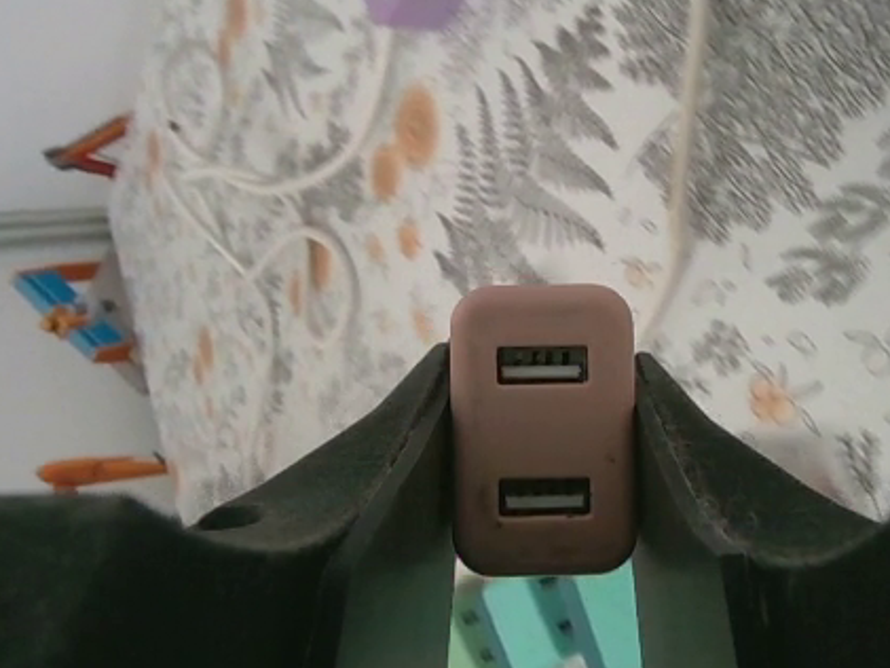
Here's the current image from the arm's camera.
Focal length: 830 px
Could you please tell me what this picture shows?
A gripper's dark fingers hold a brownish-pink block with two USB-style ports above a white surface printed with ferns and flowers.
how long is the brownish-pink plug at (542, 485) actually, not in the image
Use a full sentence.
Taking its longest dimension, the brownish-pink plug at (542, 485) measures about 3.8 cm.
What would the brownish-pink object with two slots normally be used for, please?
Charging devices over USB
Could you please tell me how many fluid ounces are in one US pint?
There are 16 US fluid ounces in one US pint.
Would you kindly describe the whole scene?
Two dark gripper fingers hold a brownish-pink block with two rectangular ports over a white surface patterned with grey leaves and orange shapes. Pale cables loop across the surface, and part of a purple object shows at the top. Some orange and blue items are off to the left, and teal pieces are visible below the block.
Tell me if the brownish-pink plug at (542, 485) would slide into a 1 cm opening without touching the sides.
no
